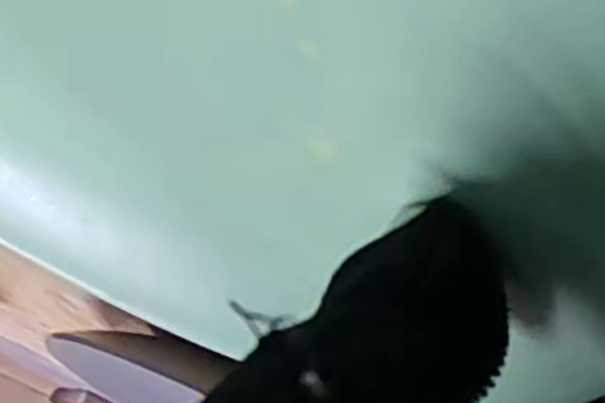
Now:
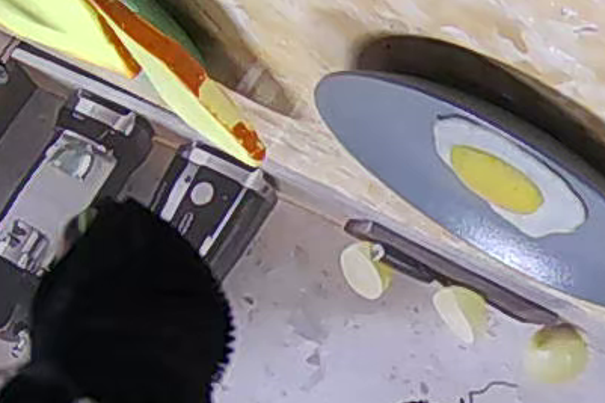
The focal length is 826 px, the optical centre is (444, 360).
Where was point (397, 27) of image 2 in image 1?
hidden
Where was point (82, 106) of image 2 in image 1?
out of view
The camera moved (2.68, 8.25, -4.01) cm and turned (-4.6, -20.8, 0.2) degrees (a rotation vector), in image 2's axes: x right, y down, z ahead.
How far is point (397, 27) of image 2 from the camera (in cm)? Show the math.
Same point in image 1: hidden, so can't triangulate
Depth by eye ≈ 29.7 cm
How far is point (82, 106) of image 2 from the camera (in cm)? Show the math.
Same point in image 1: out of view, so can't triangulate
Depth by eye ≈ 72.3 cm
